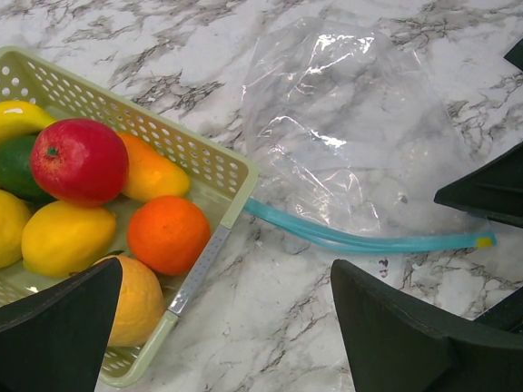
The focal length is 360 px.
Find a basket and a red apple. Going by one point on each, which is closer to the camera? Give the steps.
Basket: pixel (14, 74), depth ~ 36.7 cm
Red apple: pixel (78, 154), depth ~ 27.7 cm
Compare the depths: 27.7 < 36.7
Answer: red apple
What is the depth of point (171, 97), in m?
0.44
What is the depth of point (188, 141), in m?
0.33
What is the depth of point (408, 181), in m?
0.41
